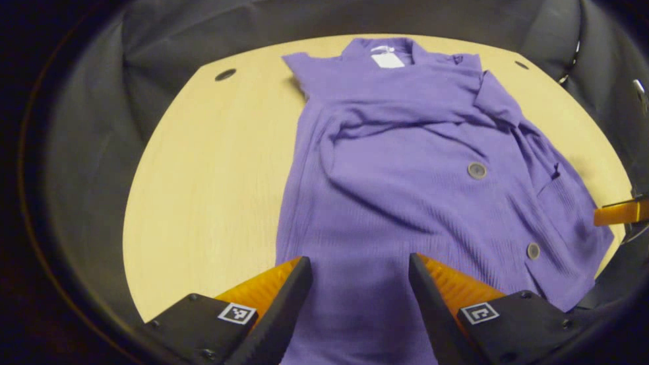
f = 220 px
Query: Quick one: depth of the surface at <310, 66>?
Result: 0.292 m
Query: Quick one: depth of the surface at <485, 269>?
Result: 0.136 m
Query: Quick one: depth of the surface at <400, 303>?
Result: 0.141 m
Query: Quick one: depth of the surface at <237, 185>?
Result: 0.240 m
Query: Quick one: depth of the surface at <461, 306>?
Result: 0.065 m
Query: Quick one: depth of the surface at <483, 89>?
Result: 0.221 m
